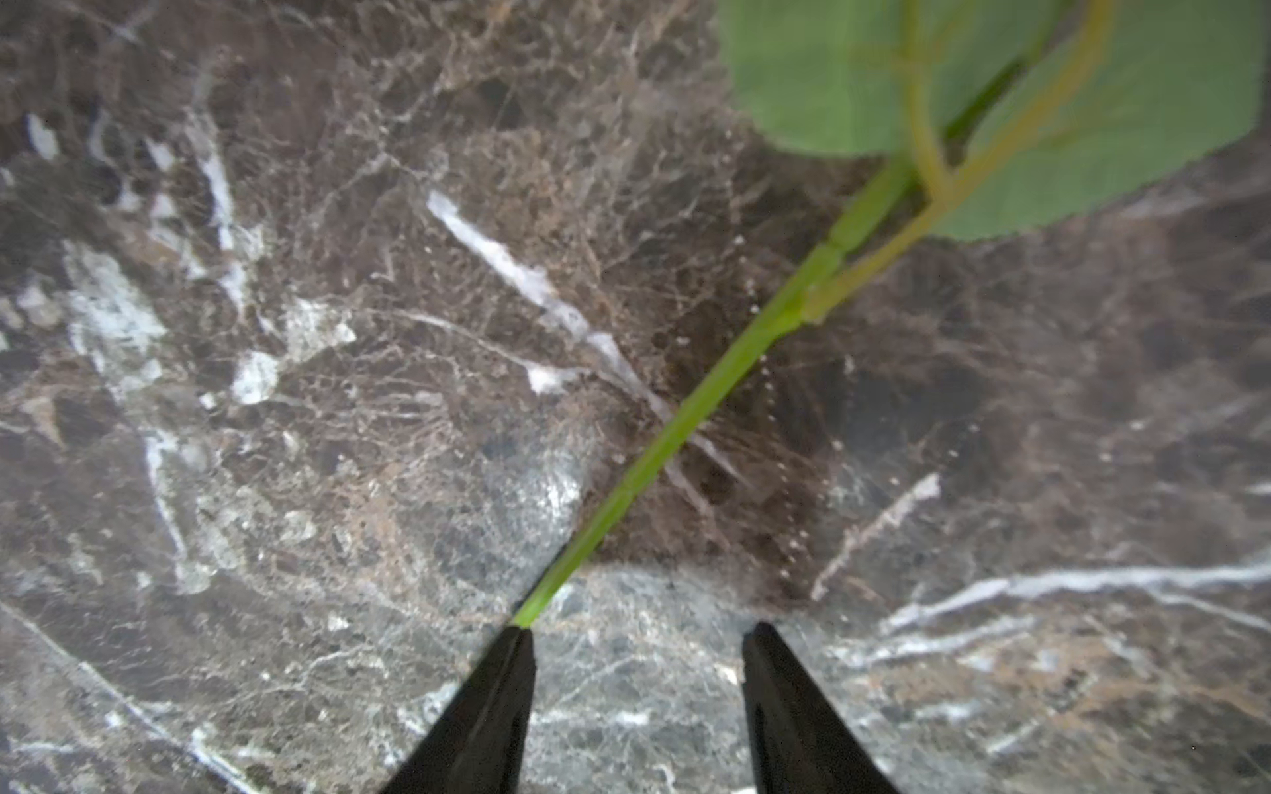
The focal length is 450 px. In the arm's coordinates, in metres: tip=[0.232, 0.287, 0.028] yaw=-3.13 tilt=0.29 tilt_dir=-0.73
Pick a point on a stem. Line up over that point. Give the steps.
Stem: pixel (880, 194)
Going straight down, the gripper lands at: (648, 592)
Offset right in the image ≈ 0.041 m
Offset up in the image ≈ 0.086 m
Image right, in the arm's axes = (cos(yaw), sin(yaw)) = (cos(-3.13), sin(-3.13)) = (-1.000, -0.012)
Image up, in the arm's axes = (-sin(yaw), cos(yaw)) = (0.012, -1.000)
Move = offset right × image right + offset up × image up = 0.041 × (-1.000, -0.012) + 0.086 × (0.012, -1.000) = (-0.040, -0.086) m
Goal = tip + move = (0.232, 0.287) + (-0.040, -0.086) = (0.192, 0.201) m
Length of the move = √((-0.040)² + (-0.086)²) = 0.095 m
Lined up already (within 0.02 m)? 0.095 ≥ 0.02, so no
